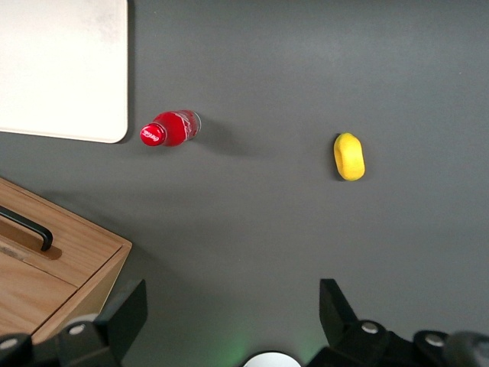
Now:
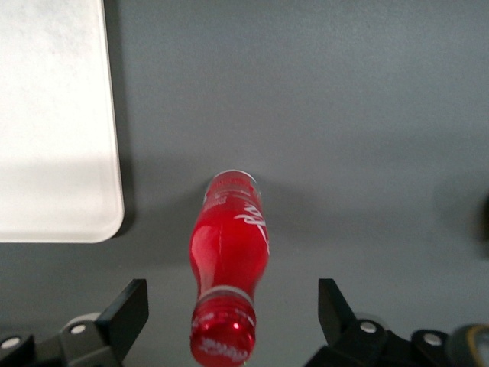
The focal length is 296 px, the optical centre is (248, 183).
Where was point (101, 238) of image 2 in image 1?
[111, 141]
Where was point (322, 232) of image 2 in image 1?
[235, 151]
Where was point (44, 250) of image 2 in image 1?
[83, 147]
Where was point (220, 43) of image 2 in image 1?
[183, 42]
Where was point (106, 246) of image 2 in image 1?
[112, 148]
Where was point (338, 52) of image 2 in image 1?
[243, 51]
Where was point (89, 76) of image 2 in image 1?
[117, 53]
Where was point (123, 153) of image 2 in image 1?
[130, 95]
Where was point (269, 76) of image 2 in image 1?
[207, 61]
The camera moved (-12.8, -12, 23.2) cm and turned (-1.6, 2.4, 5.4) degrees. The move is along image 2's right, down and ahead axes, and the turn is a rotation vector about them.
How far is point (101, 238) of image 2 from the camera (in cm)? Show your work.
Match in image 1: (111, 141)
Lens distortion: small
Corrected for the turn = (111, 141) rotated by (1.6, -2.4, -5.4) degrees = (91, 146)
Parallax in y = 146 − 238 = -92 px
Pixels from centre = 146 − 183 = -37 px
Depth = (focal length × move down − pixels from centre × move ahead) / parallax = (296 × (-12) − (-37) × 23.2) / (-92) = (-3552 − (-858.4)) / (-92) = -2693.6 / (-92) = 29.3 cm
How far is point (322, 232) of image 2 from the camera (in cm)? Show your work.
Match in image 1: (235, 151)
Lens distortion: small
Corrected for the turn = (235, 151) rotated by (1.6, -2.4, -5.4) degrees = (219, 144)
Parallax in x = 219 − 322 = -103 px
Pixels from centre = 219 − 248 = -29 px
Depth = (focal length × move right − pixels from centre × move ahead) / parallax = (296 × (-12.8) − (-29) × 23.2) / (-103) = (-3788.8 − (-672.8)) / (-103) = -3116 / (-103) = 30.3 cm
